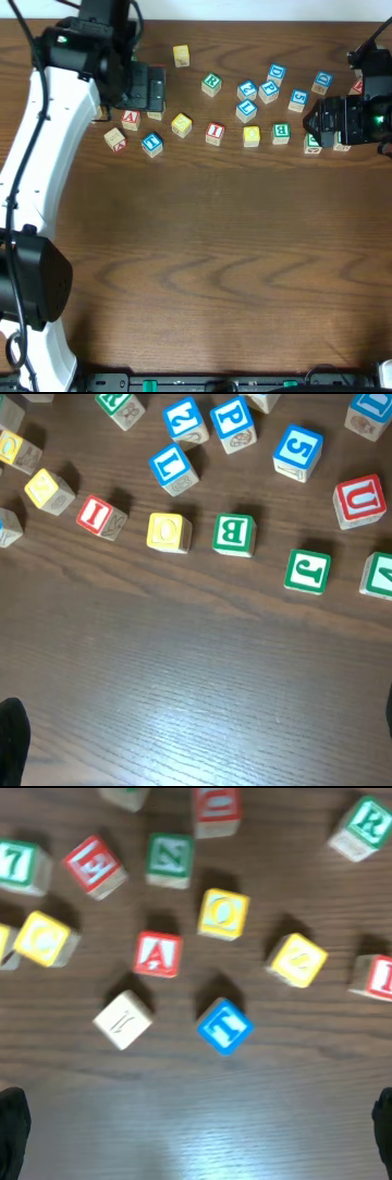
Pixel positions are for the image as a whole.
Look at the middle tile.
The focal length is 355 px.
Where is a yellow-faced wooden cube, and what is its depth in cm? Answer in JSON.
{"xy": [169, 531], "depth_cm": 30.3}
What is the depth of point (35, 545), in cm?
37.7
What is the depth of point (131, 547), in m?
0.35
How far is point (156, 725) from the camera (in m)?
0.33
